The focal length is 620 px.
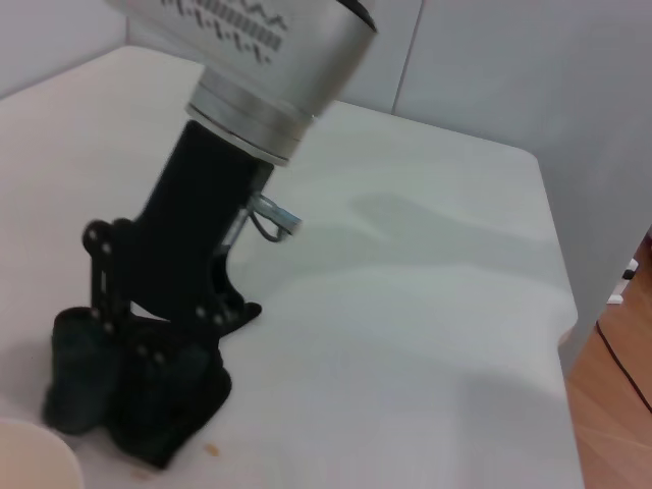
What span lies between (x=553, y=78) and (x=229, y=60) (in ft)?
2.14

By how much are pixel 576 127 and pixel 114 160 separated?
59.0cm

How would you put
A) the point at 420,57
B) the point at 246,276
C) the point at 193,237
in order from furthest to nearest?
the point at 420,57 → the point at 246,276 → the point at 193,237

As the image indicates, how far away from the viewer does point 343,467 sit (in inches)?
13.64

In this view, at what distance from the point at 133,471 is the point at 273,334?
13.7 cm

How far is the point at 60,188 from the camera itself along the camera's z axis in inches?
20.77

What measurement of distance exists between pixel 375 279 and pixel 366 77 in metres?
0.43

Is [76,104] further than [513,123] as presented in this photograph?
No

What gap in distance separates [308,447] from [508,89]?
62.5cm

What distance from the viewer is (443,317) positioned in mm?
487

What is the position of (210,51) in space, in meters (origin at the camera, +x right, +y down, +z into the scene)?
(-0.046, -0.084, 0.266)

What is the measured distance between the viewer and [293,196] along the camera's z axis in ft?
1.99

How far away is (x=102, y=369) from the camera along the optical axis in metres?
0.31

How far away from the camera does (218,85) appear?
0.908 feet

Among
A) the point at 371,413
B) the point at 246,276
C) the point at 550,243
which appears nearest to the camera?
the point at 371,413

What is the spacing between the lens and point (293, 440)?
354 mm

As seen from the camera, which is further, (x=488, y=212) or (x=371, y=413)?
(x=488, y=212)

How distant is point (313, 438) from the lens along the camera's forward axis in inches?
14.12

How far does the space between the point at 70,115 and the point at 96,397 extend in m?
0.43

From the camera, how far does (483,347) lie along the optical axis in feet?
1.52

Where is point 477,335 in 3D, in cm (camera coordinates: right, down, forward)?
(12.0, 6.7, 47.5)

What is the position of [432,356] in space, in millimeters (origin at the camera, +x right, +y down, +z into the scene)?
(81, 78, 444)

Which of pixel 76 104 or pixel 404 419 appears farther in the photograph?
pixel 76 104
